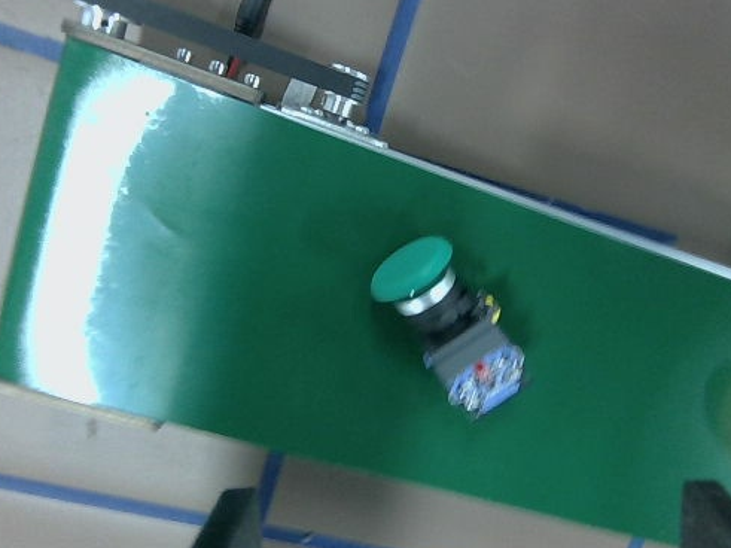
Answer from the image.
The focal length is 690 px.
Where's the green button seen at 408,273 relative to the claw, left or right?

Left.

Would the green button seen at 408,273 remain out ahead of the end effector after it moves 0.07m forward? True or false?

True.

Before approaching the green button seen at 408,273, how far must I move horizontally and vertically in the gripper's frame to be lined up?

Left 0.014m, up 0.033m.

